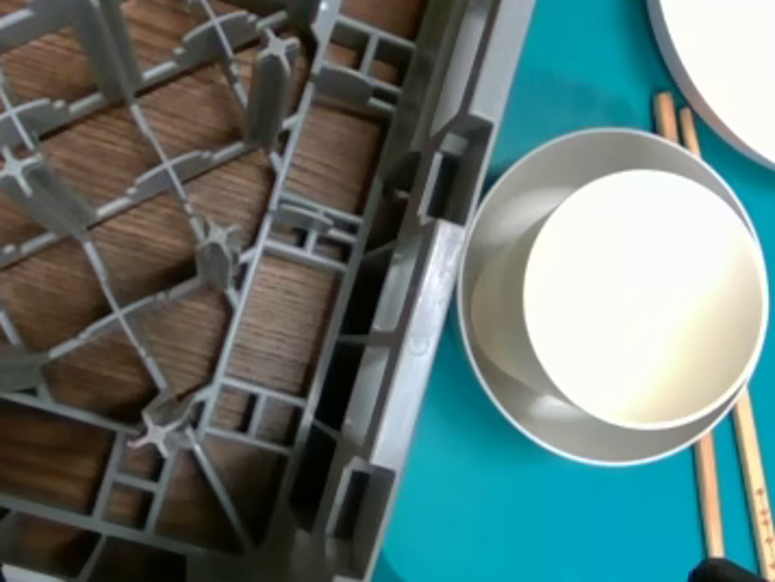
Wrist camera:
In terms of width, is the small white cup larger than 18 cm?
Nope
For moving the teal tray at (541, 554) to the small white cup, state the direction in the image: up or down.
up
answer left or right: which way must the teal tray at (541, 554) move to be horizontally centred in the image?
left
